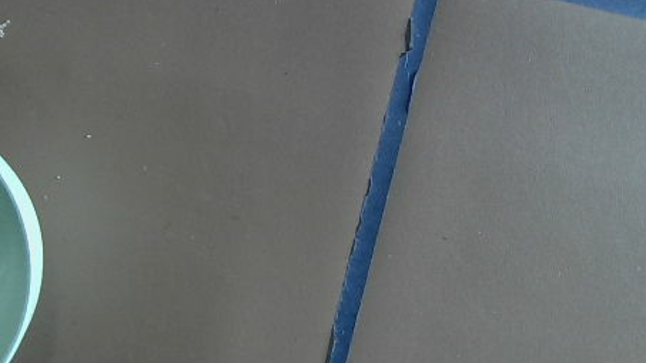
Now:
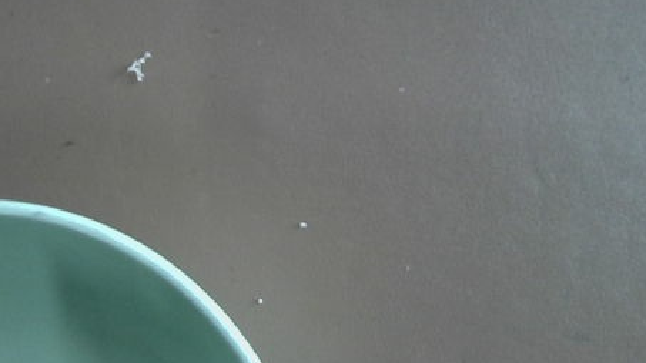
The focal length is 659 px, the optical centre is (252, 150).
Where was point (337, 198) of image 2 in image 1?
[110, 122]
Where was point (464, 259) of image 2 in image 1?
[177, 167]
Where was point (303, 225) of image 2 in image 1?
[88, 136]
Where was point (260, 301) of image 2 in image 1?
[58, 177]
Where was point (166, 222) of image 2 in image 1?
[8, 124]
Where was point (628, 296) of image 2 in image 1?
[265, 198]
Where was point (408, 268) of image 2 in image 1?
[145, 168]
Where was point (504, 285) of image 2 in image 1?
[197, 184]
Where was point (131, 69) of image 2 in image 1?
out of view
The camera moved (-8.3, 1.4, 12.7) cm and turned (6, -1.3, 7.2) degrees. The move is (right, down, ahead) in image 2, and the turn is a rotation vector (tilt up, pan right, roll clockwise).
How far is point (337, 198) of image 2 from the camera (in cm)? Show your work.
In image 1: (110, 122)
Lens distortion: small
Corrected for the turn = (110, 122) rotated by (-6, 1.3, -7.2) degrees = (127, 208)
Shift in x = 127 - 337 = -210 px
Pixels from centre = 127 - 252 = -125 px
Depth = (focal length · move right - pixels from centre · move ahead) / shift = (659 · (-8.3) - (-125) · 12.7) / (-210) = (-5469.7 - (-1587.5)) / (-210) = -3882.2 / (-210) = 18.5 cm
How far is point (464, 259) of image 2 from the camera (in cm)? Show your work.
In image 1: (177, 167)
Lens distortion: small
Corrected for the turn = (177, 167) rotated by (-6, 1.3, -7.2) degrees = (199, 245)
Shift in x = 199 - 464 = -265 px
Pixels from centre = 199 - 252 = -53 px
Depth = (focal length · move right - pixels from centre · move ahead) / shift = (659 · (-8.3) - (-53) · 12.7) / (-265) = (-5469.7 - (-673.1)) / (-265) = -4796.6 / (-265) = 18.1 cm
